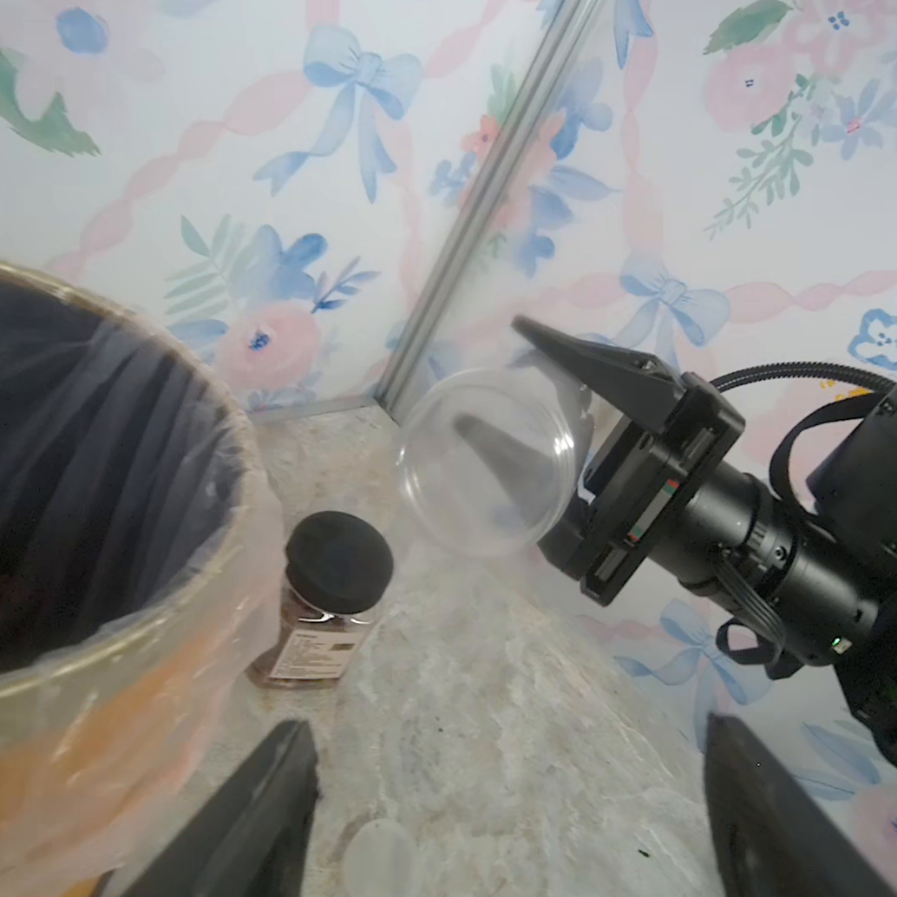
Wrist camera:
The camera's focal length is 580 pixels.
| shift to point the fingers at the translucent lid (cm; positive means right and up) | -9, -37 |
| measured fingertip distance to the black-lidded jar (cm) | 37 |
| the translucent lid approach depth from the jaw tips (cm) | 17 |
